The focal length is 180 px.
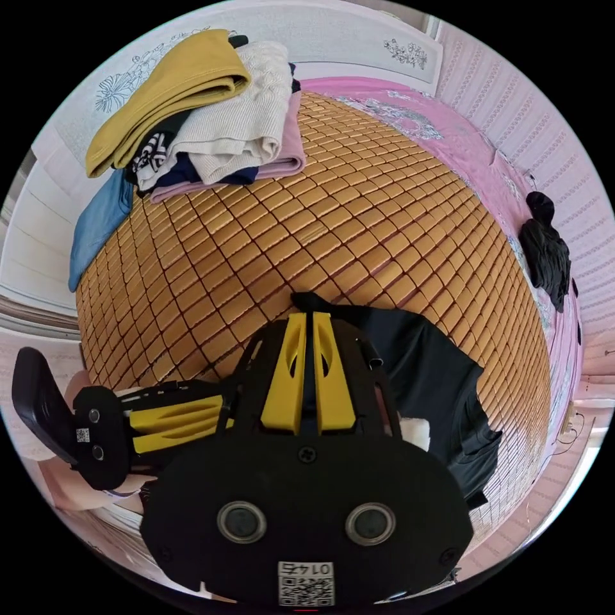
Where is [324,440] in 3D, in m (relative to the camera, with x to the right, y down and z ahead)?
(0.005, 0.039, 0.047)

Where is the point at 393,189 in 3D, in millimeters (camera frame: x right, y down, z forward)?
(135, -192, 221)

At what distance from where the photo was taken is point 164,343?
0.593 ft

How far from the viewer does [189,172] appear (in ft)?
0.54

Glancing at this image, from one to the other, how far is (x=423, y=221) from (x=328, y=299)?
19.3 centimetres

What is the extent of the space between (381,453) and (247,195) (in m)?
0.29

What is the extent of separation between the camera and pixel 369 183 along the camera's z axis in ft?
0.73

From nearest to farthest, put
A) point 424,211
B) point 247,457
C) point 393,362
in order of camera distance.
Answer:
point 247,457 < point 393,362 < point 424,211

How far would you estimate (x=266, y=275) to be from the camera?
0.20 metres

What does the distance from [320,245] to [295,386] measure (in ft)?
0.56

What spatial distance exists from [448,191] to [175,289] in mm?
483

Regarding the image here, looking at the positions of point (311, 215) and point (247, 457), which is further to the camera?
point (311, 215)

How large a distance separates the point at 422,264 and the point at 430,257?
22 mm

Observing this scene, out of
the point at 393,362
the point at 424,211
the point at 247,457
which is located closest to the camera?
the point at 247,457

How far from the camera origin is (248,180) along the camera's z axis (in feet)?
0.64

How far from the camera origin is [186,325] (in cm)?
18.4

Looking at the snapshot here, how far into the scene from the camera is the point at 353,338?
9.2 cm

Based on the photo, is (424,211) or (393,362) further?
(424,211)

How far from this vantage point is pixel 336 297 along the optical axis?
7.53 inches

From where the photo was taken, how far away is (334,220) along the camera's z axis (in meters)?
0.21

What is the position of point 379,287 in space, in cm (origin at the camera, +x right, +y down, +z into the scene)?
(8.3, -2.9, 19.3)

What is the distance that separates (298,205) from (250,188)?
0.08 meters
